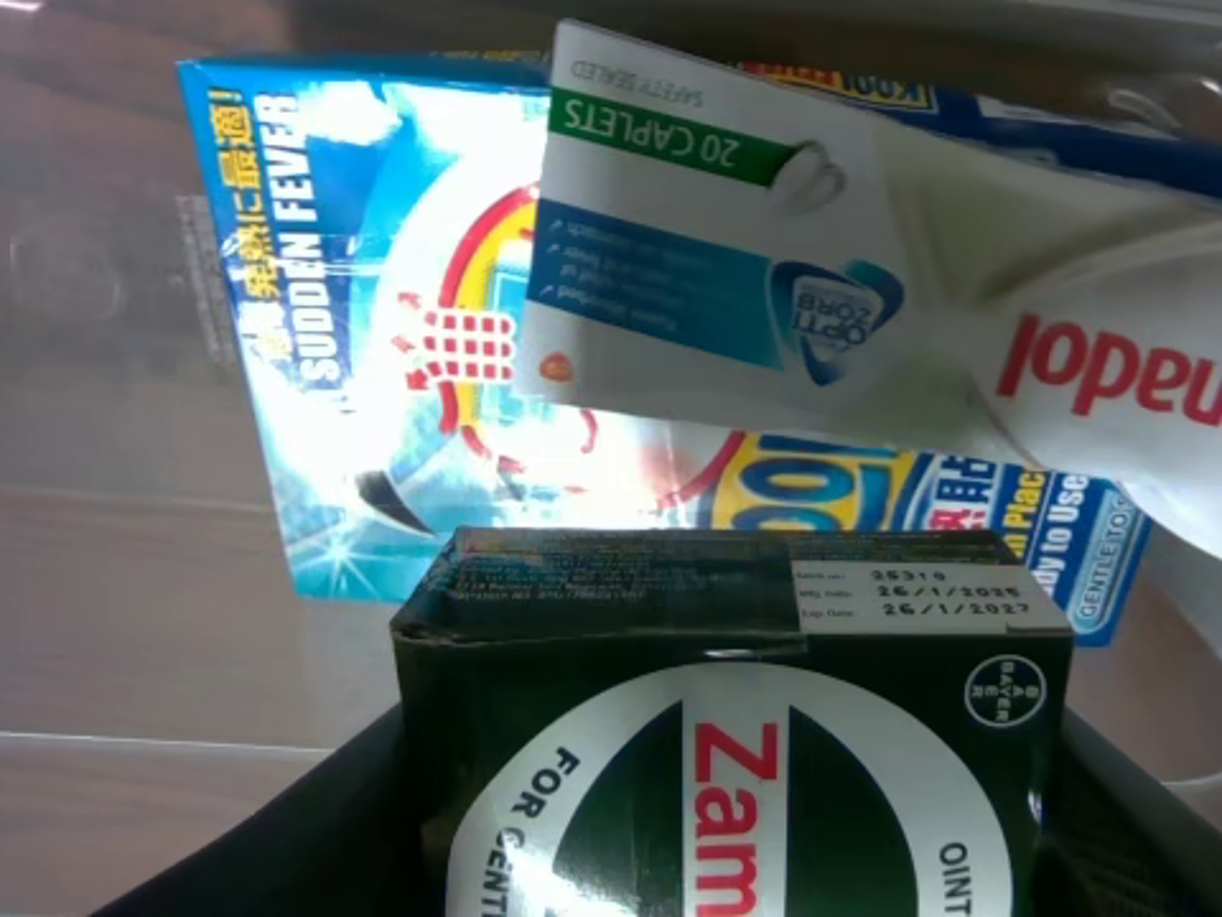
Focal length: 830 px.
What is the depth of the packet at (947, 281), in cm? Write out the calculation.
Physical size: about 4.2 cm
Edge pixels: (901, 447), (983, 153)
Size in the image = sqrt((983 - 901)^2 + (447 - 153)^2) = 305 px
Distance from the camera = focal length * physical size / size in the image = 830 * 4.2 / 305 = 11.4 cm
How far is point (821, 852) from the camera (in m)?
0.075
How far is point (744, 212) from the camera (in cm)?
10.8
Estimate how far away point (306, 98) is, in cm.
11.9
